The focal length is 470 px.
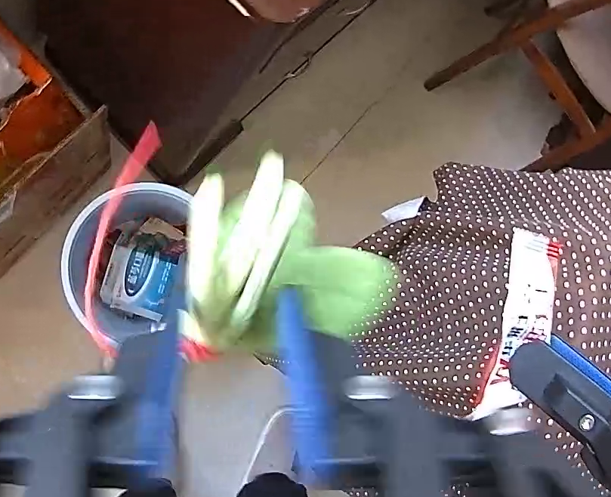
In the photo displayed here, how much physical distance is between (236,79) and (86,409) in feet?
1.258

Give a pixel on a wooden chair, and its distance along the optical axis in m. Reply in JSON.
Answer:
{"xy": [601, 42], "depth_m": 0.888}

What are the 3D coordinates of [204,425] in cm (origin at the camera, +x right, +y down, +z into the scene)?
(-19.4, 36.9, 89.4)

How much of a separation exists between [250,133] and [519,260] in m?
0.870

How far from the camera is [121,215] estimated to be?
0.718 meters

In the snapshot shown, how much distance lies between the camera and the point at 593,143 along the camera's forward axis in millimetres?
986

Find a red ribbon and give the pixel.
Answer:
(137, 158)

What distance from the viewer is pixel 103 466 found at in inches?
2.76

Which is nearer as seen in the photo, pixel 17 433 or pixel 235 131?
pixel 17 433

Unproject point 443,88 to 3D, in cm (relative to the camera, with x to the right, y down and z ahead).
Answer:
(38.6, -41.8, 117.5)

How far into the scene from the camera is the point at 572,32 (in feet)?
2.813

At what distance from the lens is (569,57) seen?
868 millimetres

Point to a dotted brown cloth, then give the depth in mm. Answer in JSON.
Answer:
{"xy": [609, 261], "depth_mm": 347}

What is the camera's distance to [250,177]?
0.956 metres

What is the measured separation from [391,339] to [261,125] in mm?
601

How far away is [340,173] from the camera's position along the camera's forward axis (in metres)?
1.036

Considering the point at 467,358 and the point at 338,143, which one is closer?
the point at 467,358

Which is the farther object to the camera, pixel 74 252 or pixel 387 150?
pixel 387 150

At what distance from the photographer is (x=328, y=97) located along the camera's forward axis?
103.6cm

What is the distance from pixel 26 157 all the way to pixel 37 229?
0.199 metres

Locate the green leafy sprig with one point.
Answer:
(261,239)

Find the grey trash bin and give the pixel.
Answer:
(80,261)
